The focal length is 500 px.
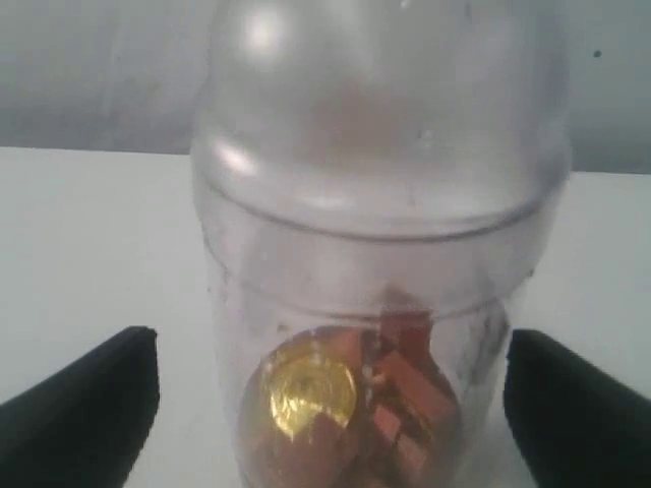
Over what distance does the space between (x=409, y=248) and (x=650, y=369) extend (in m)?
0.163

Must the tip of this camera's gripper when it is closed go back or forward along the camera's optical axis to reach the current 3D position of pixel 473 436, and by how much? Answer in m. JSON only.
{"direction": "forward", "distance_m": 0.119}

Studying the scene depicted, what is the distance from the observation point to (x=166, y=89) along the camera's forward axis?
477mm

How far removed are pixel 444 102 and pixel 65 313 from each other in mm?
357

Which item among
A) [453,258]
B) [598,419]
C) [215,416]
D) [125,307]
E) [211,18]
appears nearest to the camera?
[598,419]

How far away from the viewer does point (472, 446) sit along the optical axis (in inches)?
9.21

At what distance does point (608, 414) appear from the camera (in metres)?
0.080

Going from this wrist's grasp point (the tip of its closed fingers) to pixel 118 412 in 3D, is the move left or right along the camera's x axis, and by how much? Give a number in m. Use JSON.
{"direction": "left", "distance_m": 0.041}

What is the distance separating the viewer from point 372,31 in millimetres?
440

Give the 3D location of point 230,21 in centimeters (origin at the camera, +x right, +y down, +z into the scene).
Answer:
(-8.2, -17.5, 44.1)

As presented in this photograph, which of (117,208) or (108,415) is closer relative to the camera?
(108,415)

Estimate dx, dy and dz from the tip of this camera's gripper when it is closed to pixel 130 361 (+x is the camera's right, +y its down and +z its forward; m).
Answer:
(-0.041, -0.003, -0.017)

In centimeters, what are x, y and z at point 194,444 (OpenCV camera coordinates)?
(-5.9, 10.1, 23.0)

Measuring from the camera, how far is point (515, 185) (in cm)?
47.6

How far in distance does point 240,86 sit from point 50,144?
0.211 m

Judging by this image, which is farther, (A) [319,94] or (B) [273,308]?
(A) [319,94]

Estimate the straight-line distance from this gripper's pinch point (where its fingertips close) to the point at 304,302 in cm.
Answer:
19.9

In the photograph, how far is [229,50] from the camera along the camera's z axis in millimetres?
454

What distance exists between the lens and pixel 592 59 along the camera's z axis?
444 mm

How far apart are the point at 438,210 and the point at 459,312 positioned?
132mm

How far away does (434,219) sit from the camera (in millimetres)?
416

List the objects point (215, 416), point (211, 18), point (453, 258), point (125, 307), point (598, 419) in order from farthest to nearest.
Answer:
1. point (211, 18)
2. point (453, 258)
3. point (125, 307)
4. point (215, 416)
5. point (598, 419)

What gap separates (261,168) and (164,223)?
118 millimetres

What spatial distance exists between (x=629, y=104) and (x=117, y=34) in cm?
46.8

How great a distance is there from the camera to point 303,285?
13.08 inches

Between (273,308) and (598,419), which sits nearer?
(598,419)

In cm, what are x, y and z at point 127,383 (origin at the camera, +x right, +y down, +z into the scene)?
(-3.9, 3.3, 10.1)
